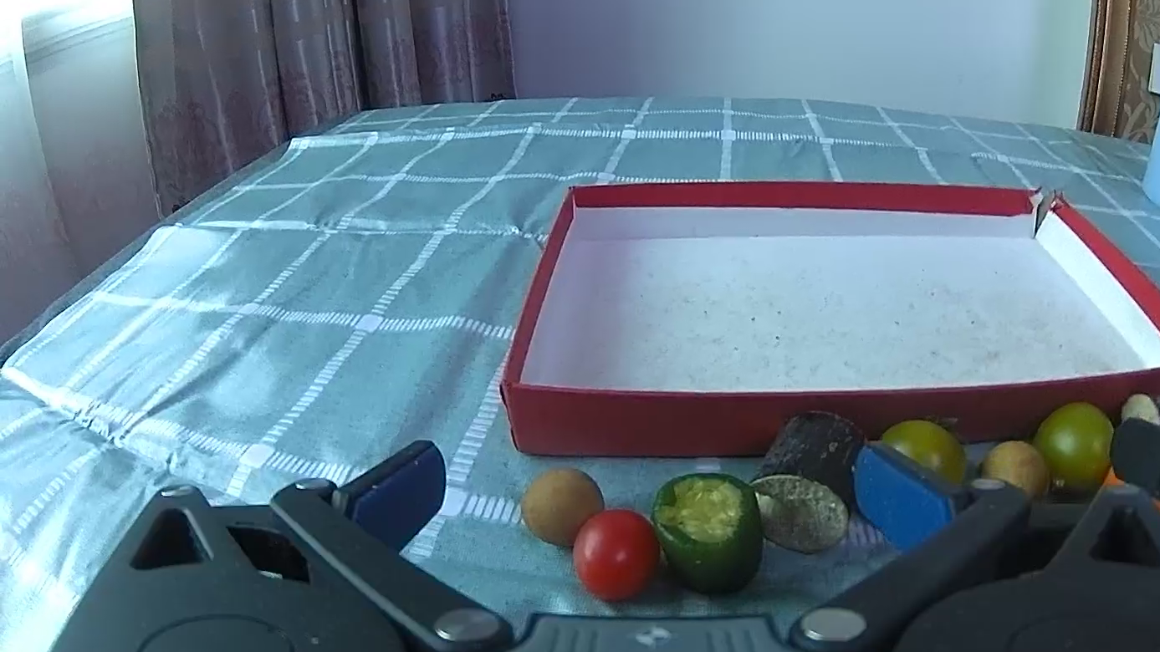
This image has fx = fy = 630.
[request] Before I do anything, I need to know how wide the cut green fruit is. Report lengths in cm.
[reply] 2.9
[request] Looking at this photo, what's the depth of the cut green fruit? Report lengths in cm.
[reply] 16.4
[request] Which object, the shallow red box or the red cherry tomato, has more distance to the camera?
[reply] shallow red box
